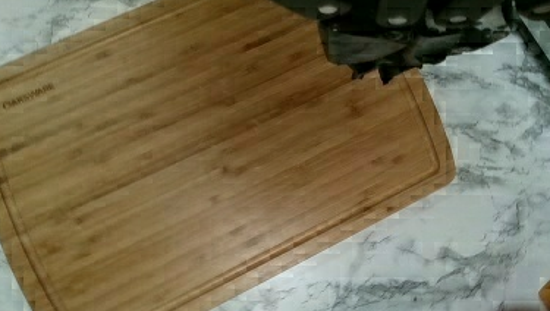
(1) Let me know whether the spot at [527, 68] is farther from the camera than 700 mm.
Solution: No.
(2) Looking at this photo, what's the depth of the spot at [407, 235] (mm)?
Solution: 448 mm.
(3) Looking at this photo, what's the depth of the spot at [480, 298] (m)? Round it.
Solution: 0.44 m.
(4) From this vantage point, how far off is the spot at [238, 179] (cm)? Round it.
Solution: 43 cm.
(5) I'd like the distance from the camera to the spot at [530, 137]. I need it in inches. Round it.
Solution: 19 in.
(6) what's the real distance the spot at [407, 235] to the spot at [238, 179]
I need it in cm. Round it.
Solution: 18 cm.
